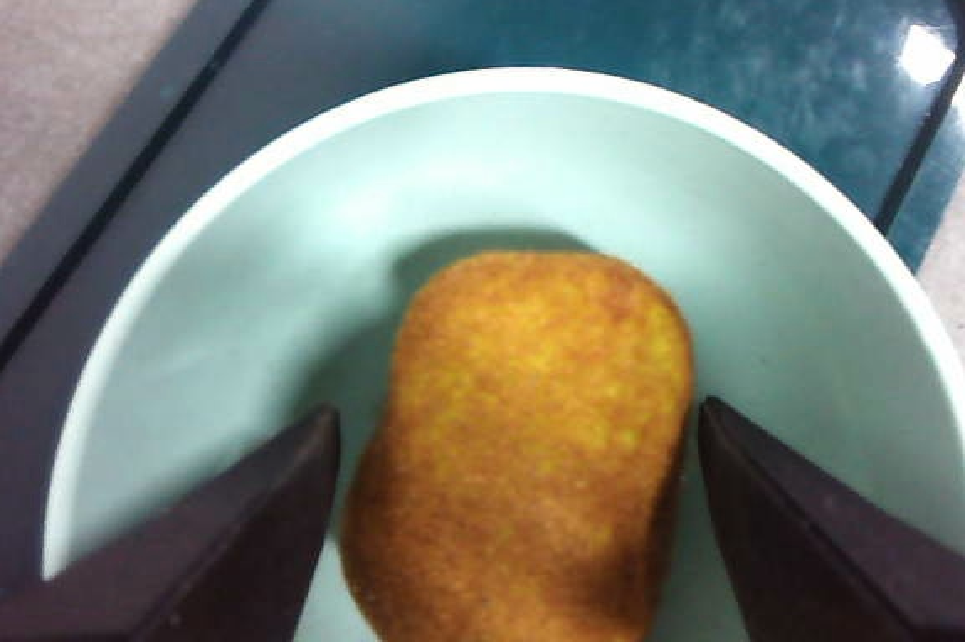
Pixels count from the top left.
Question: What's the forward offset of the teal-green bowl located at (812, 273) from the fingertips along the tool axis (centimetres)? Use a full sentence.
Answer: The approach depth from the fingertips to the teal-green bowl is about 0.6 centimeters.

Question: How far off are the gripper fingertips from the yellow-brown fruit (centimetres)? Reply in plain English.
Answer: Straight-line range from the fingertips to the yellow-brown fruit: 1.1 centimeters.

Question: Where does the teal-green bowl sit, left or right, with respect to the gripper? Use a full sentence.
Answer: Horizontally, the teal-green bowl is offset from the gripper to the right.

Question: Hand frame: the teal-green bowl's up/down offset from the tool axis (centimetres)? Use a full sentence.
Answer: Looking through the wrist camera, the vertical separation between the gripper's forward line and the teal-green bowl is 2.4 centimeters up.

